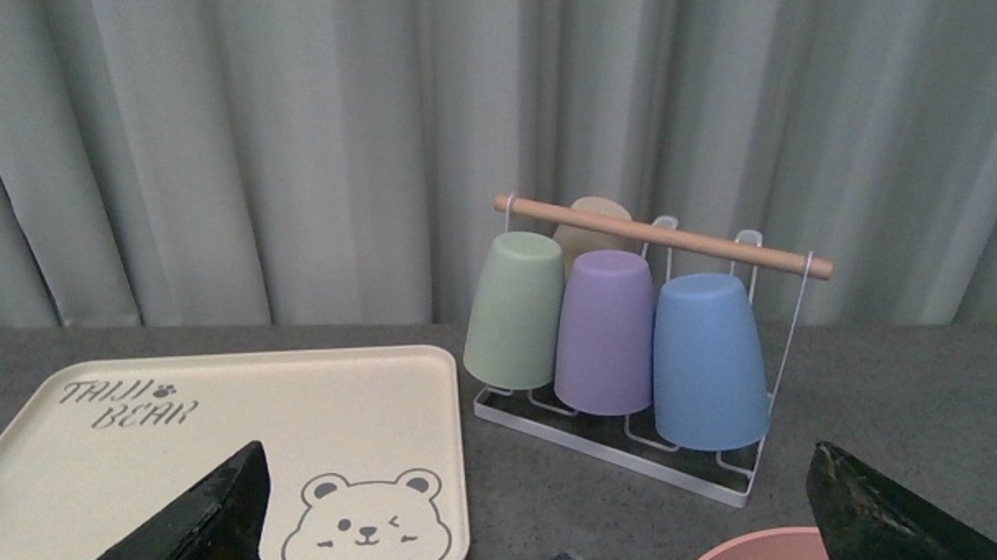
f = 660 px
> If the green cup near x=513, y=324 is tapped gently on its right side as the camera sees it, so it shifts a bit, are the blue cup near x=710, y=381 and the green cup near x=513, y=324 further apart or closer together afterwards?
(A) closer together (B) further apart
(B) further apart
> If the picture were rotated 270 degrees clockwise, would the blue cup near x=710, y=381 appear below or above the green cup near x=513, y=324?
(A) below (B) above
(B) above
